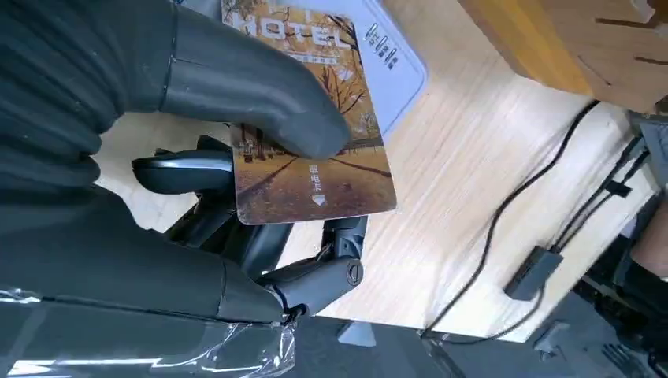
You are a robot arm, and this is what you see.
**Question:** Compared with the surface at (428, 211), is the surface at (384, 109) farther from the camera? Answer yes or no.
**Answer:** No

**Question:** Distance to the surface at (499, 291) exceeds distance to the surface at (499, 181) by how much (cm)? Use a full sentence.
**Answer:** Taking the surface at (499, 181) as the reference, the surface at (499, 291) is farther away by 10.0cm.

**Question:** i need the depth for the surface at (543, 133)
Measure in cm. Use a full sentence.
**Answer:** The range from the camera to the surface at (543, 133) is 29.4cm.

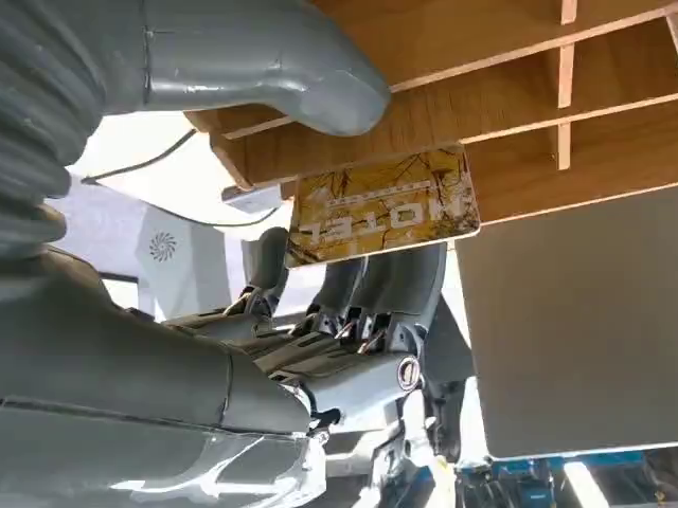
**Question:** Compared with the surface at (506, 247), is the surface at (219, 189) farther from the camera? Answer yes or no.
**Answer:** Yes

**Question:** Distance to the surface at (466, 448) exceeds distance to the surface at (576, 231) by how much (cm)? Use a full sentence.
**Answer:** Taking the surface at (576, 231) as the reference, the surface at (466, 448) is farther away by 166.3cm.

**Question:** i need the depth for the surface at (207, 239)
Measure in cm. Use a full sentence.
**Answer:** The range from the camera to the surface at (207, 239) is 122.6cm.

